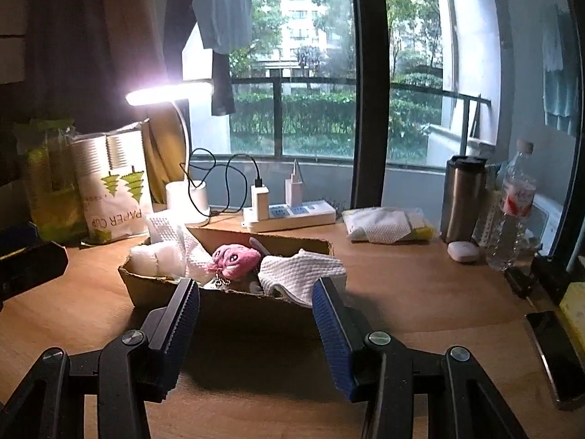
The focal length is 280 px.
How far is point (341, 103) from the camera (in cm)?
65.7
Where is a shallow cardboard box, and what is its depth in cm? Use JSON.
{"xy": [225, 310], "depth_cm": 30.0}
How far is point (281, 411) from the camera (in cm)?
21.5
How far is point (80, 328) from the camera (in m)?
0.301
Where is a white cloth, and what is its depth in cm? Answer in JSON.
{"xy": [293, 277], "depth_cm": 27.9}
